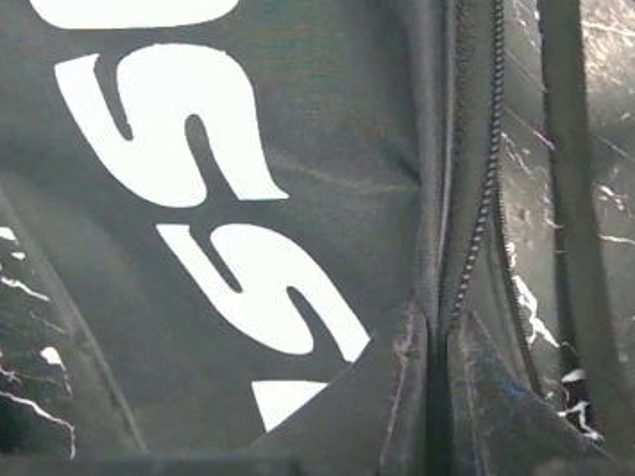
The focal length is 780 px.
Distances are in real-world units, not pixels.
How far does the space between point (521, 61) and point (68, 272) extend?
7.50 inches

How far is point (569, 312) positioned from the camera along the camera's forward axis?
0.32m

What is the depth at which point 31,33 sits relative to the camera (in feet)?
0.95

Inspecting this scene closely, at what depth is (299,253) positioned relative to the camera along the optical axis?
0.979ft

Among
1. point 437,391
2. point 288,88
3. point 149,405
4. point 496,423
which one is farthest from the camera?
point 149,405

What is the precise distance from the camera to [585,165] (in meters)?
0.31

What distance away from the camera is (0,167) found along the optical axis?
0.979 ft

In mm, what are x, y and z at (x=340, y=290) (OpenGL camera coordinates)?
(10, -20, -300)

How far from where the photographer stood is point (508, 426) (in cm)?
8.4

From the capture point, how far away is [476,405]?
0.302 feet

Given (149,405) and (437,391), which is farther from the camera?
(149,405)

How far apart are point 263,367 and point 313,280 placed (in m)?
0.04

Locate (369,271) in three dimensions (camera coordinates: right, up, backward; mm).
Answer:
(21, -13, -297)

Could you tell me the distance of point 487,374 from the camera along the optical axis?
4.04 inches

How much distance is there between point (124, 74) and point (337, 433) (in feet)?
0.76

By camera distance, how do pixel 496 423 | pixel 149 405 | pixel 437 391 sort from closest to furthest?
pixel 496 423
pixel 437 391
pixel 149 405

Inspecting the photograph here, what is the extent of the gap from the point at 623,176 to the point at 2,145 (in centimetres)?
23.9

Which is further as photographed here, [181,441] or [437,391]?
[181,441]

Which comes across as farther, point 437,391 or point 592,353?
point 592,353

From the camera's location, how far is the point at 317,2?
28.6 cm

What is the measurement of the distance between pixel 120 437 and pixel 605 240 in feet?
0.69

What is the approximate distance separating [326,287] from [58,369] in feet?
0.34

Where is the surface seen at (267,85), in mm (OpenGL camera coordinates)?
(-17, 56, -291)
